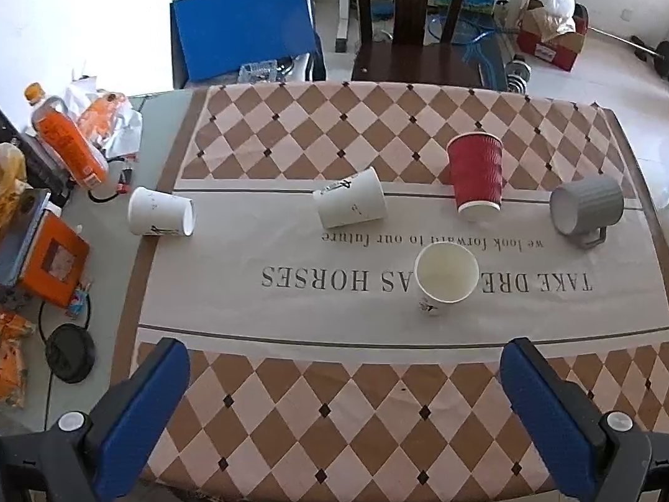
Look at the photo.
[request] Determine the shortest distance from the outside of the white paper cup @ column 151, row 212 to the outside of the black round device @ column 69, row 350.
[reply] 17 centimetres.
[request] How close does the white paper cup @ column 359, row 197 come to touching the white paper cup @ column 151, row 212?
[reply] 18 centimetres.
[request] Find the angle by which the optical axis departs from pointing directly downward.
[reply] 25 degrees.
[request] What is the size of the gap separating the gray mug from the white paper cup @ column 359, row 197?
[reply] 27 centimetres.
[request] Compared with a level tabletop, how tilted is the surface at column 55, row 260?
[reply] 89 degrees.
